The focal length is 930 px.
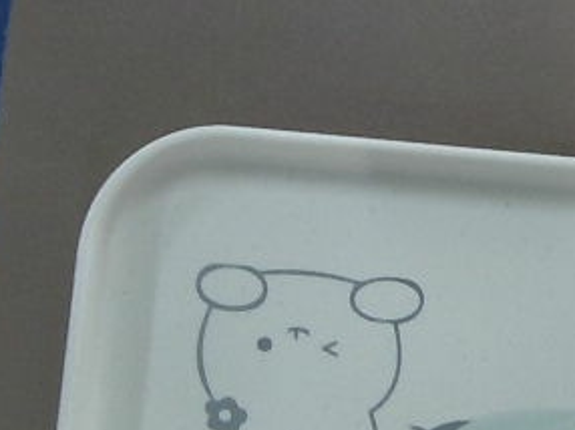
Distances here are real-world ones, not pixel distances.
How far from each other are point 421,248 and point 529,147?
42mm

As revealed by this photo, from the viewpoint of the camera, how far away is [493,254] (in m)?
0.252

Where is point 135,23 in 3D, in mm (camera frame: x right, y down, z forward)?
(-42, -53, 255)

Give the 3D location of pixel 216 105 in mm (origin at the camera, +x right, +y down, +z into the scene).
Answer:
(-20, -30, 255)

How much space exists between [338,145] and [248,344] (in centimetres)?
5.8

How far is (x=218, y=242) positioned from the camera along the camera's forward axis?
0.251 m

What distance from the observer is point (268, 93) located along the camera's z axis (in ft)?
0.838

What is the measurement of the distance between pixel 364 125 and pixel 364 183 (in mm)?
17

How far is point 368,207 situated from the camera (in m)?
0.251

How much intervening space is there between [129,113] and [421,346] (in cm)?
10.1

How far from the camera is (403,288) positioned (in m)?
0.252

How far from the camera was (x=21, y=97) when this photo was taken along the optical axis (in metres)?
0.255

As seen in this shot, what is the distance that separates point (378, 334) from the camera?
252 mm

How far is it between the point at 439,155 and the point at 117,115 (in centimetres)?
8.8

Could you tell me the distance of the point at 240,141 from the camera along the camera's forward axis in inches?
9.73

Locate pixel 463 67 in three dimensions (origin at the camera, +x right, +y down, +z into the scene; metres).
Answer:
(0.049, -0.041, 0.256)

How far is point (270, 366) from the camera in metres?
0.252

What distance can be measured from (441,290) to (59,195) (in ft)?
0.349
